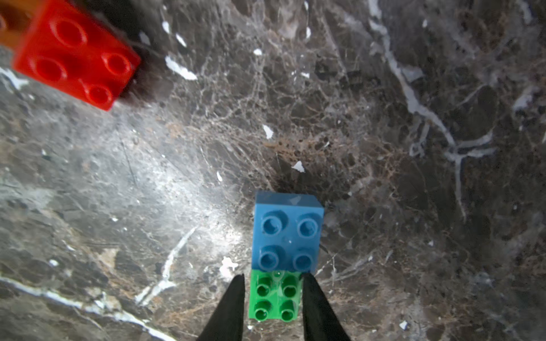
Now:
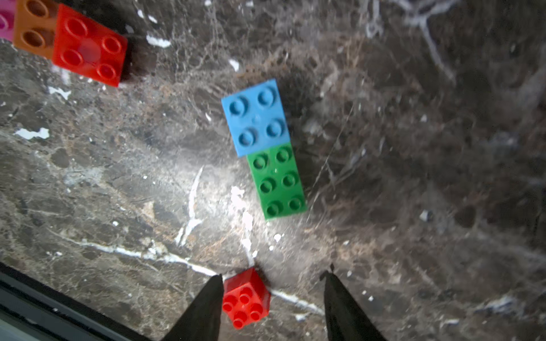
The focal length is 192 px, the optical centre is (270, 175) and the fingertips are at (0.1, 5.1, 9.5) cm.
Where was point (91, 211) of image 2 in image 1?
[18, 240]
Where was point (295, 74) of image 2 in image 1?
[330, 165]
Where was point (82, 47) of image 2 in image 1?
[70, 58]
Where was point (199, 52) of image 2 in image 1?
[230, 102]
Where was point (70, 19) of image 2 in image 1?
[64, 20]
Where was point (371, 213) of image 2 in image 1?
[359, 314]
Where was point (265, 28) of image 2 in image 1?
[314, 107]
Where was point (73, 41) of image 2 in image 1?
[59, 48]
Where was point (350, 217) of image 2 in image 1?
[339, 314]
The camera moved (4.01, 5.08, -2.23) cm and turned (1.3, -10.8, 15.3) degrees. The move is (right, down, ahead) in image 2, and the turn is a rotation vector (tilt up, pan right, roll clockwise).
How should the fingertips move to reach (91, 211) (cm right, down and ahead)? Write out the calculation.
In image 1: (18, 240)
Lens distortion: small
Without the rotation = (18, 240) rotated by (-1.3, 10.8, -15.3) degrees = (116, 282)
Shift in y = 282 − 211 = 71 px
Pixels from centre = 282 − 175 = 107 px
Depth = (focal length × move down − pixels from centre × move ahead) ÷ shift = (192 × 5.08 − 107 × (-2.23)) ÷ 71 = (975.36 − (-238.61)) ÷ 71 = 1213.97 ÷ 71 = 17.1 cm
Right of the camera ≈ -16.0 cm
Down from the camera ≈ 3.0 cm
Offset = (right, down, depth) − fingertips = (-16.0, 3.0, 17.1) − (0.1, 5.1, 9.5) = (-16.1, -2.1, 7.6) cm
If I closed now, would that point be between the fingertips? no
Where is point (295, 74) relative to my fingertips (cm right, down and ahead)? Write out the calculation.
In image 1: (330, 165)
Lens distortion: small, but non-square pixels can throw off triangulation
Depth ≈ 13.7 cm
Right of the camera ≈ 1.8 cm
Down from the camera ≈ -6.7 cm
Offset = (right, down, depth) − fingertips = (1.8, -6.7, 13.7) − (0.1, 5.1, 9.5) = (1.7, -11.8, 4.2) cm
If I closed now, would that point be between the fingertips? no
